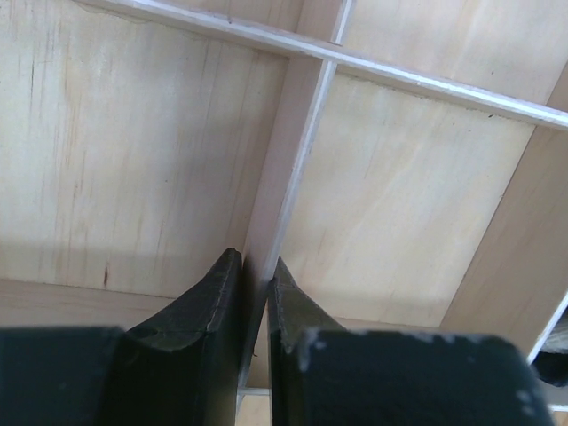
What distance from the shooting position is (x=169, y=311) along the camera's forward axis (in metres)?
0.086

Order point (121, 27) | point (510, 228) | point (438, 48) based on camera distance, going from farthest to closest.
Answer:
point (510, 228), point (438, 48), point (121, 27)

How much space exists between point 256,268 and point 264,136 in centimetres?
5.0

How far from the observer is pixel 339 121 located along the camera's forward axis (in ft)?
0.475

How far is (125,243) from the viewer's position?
148 millimetres

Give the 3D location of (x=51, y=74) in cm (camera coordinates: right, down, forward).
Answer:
(-7.6, -4.5, 12.1)

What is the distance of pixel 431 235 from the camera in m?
0.174

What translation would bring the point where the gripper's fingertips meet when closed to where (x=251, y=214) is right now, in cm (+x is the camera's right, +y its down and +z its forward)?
(-0.2, -1.8, 0.3)

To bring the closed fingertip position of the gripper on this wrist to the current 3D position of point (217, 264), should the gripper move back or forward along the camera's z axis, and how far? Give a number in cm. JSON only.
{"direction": "back", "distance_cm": 2.5}

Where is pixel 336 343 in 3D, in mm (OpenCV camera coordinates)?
(5, 11, 33)

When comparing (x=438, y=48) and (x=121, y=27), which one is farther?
(x=438, y=48)

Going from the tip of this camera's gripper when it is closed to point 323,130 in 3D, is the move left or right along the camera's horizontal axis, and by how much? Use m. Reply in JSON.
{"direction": "right", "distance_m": 0.026}

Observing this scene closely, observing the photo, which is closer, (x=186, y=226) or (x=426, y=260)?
(x=186, y=226)

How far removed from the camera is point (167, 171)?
141 mm

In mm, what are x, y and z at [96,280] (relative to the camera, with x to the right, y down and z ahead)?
(-76, 27, 151)

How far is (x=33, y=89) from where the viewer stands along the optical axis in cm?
12.2

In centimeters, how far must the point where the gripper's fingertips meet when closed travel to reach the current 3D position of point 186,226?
3.0

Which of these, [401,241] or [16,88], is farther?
[401,241]

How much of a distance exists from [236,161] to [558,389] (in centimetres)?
17.2

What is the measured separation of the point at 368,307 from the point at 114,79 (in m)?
0.144

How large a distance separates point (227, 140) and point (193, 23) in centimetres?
5.3

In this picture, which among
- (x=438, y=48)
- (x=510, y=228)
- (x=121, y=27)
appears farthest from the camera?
(x=510, y=228)

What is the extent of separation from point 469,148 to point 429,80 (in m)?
0.071

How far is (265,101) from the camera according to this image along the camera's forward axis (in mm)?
136

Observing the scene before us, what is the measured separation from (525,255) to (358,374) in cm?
15.9

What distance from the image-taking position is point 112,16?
0.118 metres

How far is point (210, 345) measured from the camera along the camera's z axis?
0.211 feet
